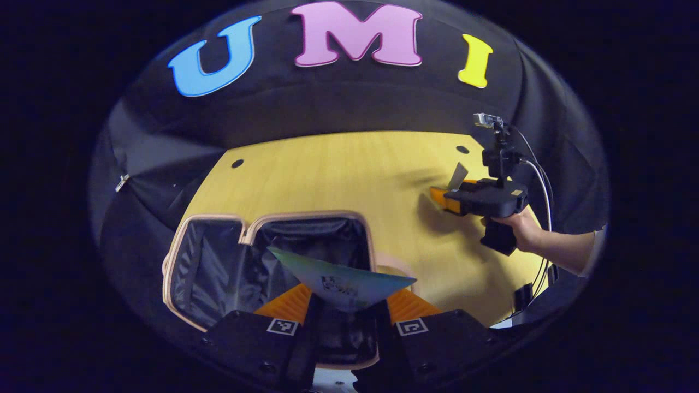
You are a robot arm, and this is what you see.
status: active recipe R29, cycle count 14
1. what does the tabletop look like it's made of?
light wood or wood-look laminate
2. What is the depth value of the suitcase near (x=218, y=262)? Answer in a sentence.
It's roughly 9.7 inches from the lens.
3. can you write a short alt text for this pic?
A fisheye view of a gripper holding a thin, flat item over an open case on a table, with a hand holding another gripper nearby.
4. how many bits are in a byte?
eight
5. For this image, is the spot at pixel (x=419, y=228) less than 9 inches away from the camera? (Y/N)
N
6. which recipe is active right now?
The active recipe is R29.
7. Estimate the distance between the camera and the spot at pixel (x=240, y=177). Tell me briefly.
Estimated at 19.1 inches.
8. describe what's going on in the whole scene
A gripper at the bottom of the view is holding a thin, flat, shiny item above an open case with a dark lining. On the right, a person's hand holds a second black and orange gripper over a light wooden table. The backdrop is dark, with big colorful letters along the top.
9. which one closer to camera, the yellow wooden table near (x=339, y=174) or the point near (x=341, y=281)? Tell me briefly.
The point near (x=341, y=281), it seems.
